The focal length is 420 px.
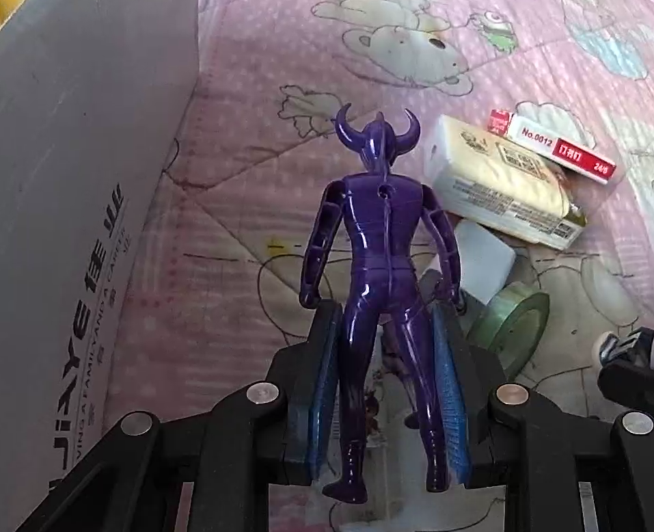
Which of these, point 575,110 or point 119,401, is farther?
point 575,110

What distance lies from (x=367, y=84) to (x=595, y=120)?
185 mm

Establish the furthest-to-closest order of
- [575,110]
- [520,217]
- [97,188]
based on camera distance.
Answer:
1. [575,110]
2. [520,217]
3. [97,188]

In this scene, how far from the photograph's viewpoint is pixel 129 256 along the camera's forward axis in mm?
153

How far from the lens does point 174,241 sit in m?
0.17

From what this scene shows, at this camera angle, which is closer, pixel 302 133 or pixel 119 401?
pixel 119 401

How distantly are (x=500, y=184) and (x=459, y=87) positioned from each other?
108 mm

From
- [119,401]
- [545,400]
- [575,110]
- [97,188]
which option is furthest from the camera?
[575,110]

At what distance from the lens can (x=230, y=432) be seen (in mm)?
71

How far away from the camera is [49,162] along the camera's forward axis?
0.259 feet

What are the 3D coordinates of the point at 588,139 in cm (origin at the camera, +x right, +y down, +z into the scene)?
(18.6, -8.6, 24.7)

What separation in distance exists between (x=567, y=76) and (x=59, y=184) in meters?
0.35

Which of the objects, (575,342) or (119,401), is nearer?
(119,401)

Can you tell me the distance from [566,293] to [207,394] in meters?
0.18

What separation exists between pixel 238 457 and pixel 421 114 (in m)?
0.21

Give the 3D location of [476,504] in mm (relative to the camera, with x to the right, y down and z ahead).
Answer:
(57, 102, 147)

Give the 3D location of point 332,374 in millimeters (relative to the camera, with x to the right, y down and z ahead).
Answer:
(1, 25, 95)

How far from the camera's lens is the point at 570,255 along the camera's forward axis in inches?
8.06

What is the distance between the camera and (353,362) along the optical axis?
0.352 ft

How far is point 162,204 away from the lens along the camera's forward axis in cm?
17.4

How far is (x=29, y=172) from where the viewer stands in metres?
0.07

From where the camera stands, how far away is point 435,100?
9.02 inches

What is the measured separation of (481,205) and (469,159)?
0.02 metres
